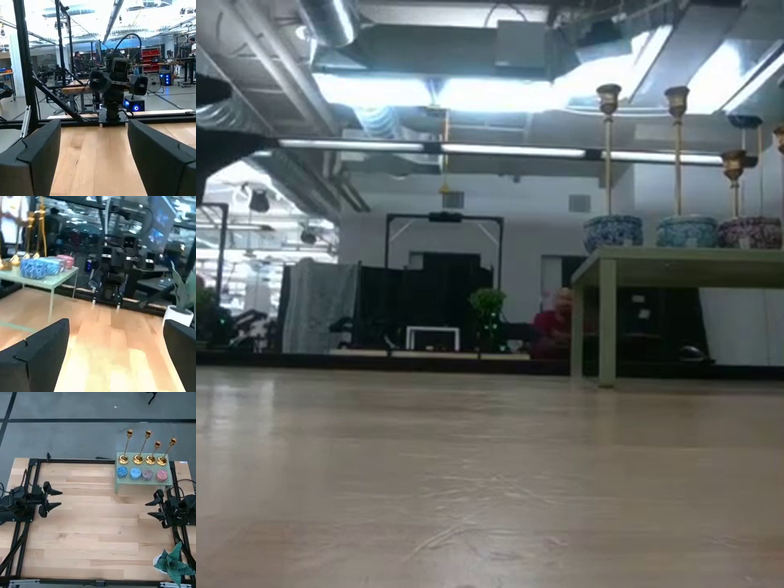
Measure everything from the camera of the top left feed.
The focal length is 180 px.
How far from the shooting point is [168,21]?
5.542 m

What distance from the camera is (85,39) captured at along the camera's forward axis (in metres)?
5.312

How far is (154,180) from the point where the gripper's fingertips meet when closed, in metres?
0.043

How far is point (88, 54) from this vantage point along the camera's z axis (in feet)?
16.844

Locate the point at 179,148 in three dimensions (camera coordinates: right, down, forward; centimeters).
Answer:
(3.1, 2.0, 7.2)

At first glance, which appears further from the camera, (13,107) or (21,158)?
(13,107)

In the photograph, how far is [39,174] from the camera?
0.213 ft

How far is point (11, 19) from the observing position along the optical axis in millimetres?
4785

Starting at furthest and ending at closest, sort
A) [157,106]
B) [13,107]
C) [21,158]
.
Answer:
[13,107] > [157,106] > [21,158]

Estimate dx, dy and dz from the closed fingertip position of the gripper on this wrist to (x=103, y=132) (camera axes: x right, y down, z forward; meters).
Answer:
(0.022, 0.118, 0.592)

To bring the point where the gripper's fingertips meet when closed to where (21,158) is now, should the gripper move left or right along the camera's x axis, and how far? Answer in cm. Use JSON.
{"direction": "left", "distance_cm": 2.5}

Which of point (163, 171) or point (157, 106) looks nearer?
point (163, 171)

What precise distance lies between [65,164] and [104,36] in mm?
5322

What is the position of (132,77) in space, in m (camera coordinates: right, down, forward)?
(0.115, -0.071, 0.616)

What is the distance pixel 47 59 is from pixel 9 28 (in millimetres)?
1475

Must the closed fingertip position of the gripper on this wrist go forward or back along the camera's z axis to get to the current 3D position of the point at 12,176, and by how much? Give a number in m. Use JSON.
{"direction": "back", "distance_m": 0.065}

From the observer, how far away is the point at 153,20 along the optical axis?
5.491 m

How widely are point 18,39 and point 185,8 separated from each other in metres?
6.070

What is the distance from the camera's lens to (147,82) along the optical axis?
0.609 metres

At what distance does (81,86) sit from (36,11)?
3.887 meters

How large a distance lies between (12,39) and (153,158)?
573.0 cm

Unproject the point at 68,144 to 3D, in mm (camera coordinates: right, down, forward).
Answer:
(-103, 162, 610)

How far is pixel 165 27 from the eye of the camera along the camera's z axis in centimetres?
558.8

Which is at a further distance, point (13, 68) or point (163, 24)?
point (163, 24)

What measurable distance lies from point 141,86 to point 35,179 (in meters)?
0.572

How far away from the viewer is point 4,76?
17.743ft

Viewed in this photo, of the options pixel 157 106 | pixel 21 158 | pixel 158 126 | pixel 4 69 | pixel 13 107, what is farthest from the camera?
pixel 4 69
